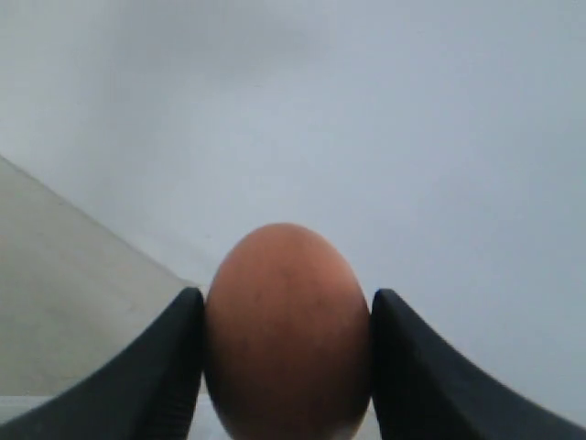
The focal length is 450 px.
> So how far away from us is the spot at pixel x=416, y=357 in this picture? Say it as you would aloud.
nine centimetres
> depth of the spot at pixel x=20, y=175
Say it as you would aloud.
forty-seven centimetres
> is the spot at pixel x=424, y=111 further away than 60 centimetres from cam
no
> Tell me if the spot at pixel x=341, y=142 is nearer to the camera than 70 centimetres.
yes
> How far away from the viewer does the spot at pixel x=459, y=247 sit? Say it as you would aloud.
thirty-seven centimetres
